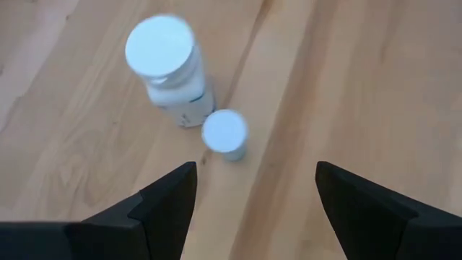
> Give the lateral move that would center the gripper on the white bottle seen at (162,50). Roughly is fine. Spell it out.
Left five centimetres
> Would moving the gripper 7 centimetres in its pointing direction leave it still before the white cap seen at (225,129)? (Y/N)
N
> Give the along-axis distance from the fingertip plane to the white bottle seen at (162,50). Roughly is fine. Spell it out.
Four centimetres
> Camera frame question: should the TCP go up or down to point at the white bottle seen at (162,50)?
Up
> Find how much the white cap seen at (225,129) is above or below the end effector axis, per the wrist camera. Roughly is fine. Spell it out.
Up one centimetre
